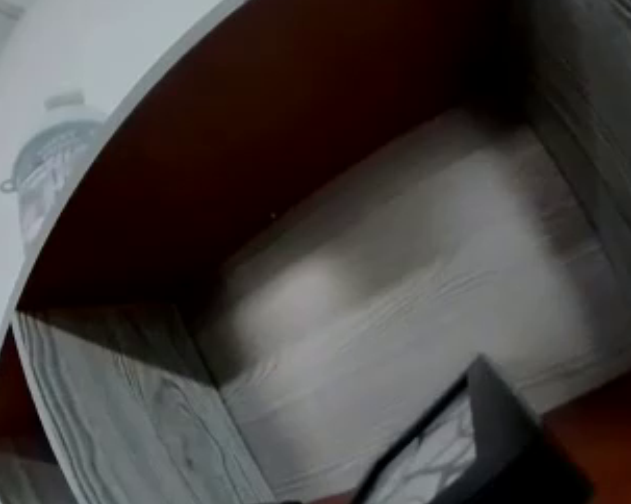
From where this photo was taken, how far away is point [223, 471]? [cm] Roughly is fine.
approx. 19 cm
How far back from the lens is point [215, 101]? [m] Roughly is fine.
approx. 0.13 m
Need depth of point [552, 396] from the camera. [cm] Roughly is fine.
approx. 14 cm
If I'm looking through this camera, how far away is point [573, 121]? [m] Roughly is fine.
approx. 0.13 m
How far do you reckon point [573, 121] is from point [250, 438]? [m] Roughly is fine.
approx. 0.30 m
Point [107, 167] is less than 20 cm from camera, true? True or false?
true
